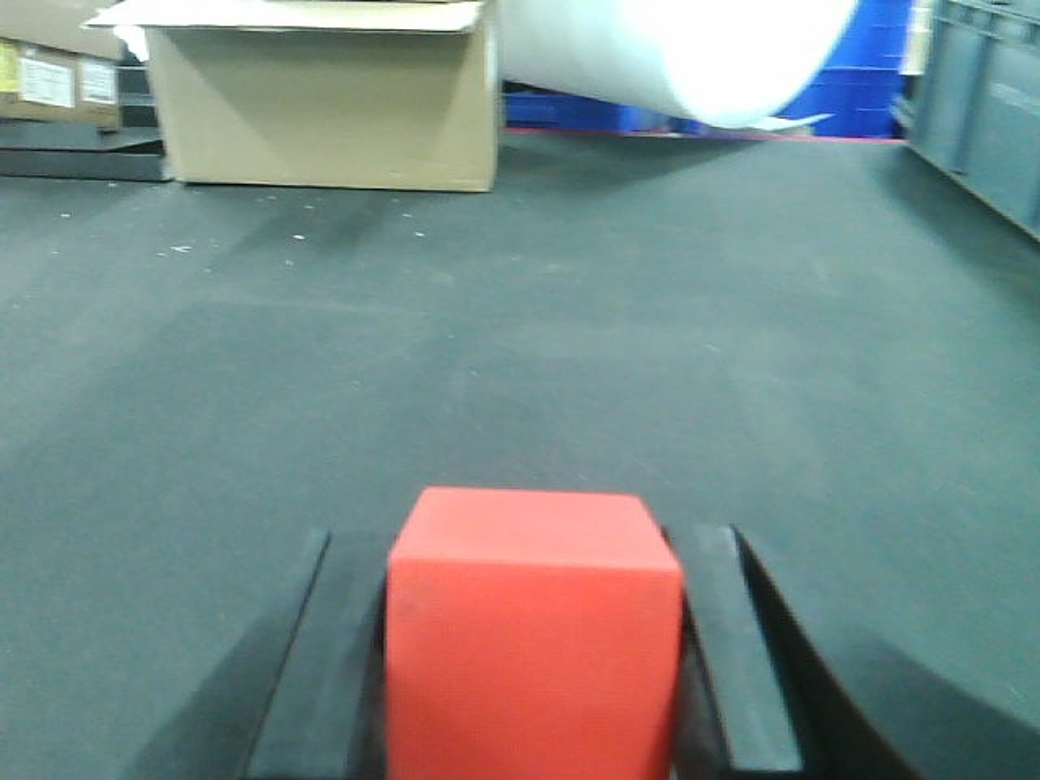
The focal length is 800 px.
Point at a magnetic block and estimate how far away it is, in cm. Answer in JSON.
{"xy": [537, 602], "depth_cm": 9.0}
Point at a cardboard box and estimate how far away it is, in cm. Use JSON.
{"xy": [374, 96], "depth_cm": 107.1}
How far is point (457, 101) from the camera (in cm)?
106.8
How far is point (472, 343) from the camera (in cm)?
74.5
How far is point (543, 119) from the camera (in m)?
1.438
